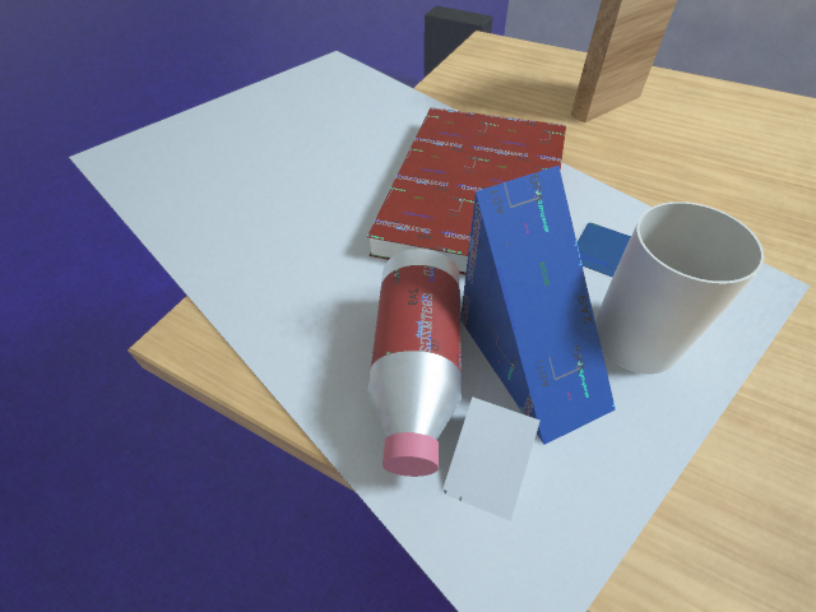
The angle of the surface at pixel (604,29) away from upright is 1°.
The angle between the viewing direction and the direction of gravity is 39°.
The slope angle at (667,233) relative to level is 89°.
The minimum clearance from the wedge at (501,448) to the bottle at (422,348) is 0.6 cm.
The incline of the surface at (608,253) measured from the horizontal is 0°.
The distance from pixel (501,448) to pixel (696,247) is 17.7 cm.
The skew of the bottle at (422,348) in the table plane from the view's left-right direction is 87°.
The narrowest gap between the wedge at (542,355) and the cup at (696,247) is 1.9 cm.
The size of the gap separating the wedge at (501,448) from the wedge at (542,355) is 0.4 cm.
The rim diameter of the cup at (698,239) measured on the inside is 6.2 cm.
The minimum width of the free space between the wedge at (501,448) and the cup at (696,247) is 8.3 cm.
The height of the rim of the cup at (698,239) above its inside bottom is 8.8 cm.
